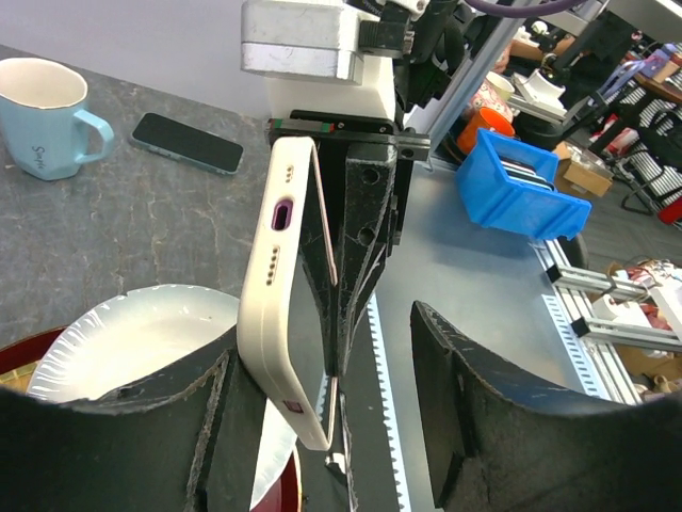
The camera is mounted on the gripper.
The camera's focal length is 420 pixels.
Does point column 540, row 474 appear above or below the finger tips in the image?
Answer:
below
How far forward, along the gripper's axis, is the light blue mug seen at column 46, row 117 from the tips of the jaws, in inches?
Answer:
~11.3 in
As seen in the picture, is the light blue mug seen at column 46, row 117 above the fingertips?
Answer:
yes
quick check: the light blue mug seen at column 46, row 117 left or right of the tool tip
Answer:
left
